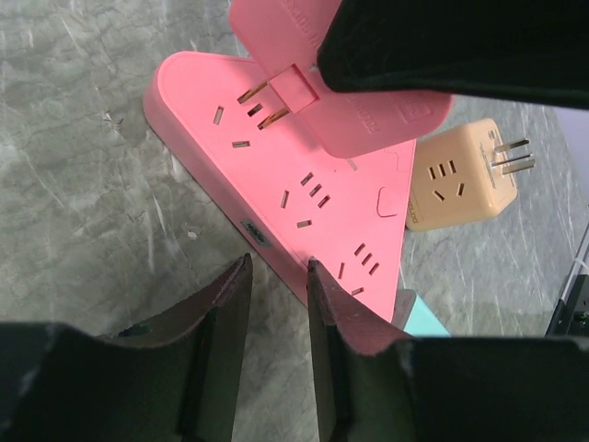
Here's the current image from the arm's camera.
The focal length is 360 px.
Which one is more distant from the lens: the spot at (x=219, y=137) or the spot at (x=257, y=30)?

Comparing the spot at (x=219, y=137) with the spot at (x=257, y=30), the object at greater depth is the spot at (x=219, y=137).

Of the two, the spot at (x=135, y=278) and the spot at (x=541, y=240), which is closest to the camera?

Of the spot at (x=135, y=278) and the spot at (x=541, y=240), the camera is closer to the spot at (x=135, y=278).

Looking at this photo, would you say the spot at (x=159, y=166) is nearer to the camera than the spot at (x=309, y=93)? Reply YES or NO.

NO

I want to know how far the spot at (x=155, y=167) is from the camera. (in inches) Round it.

Judging by eye, the spot at (x=155, y=167) is 6 inches from the camera.

Please determine how far apart the spot at (x=135, y=278) and the spot at (x=257, y=30) are. (in inches) Round it.

In the real scene, the spot at (x=135, y=278) and the spot at (x=257, y=30) are separated by 4 inches, point to point.

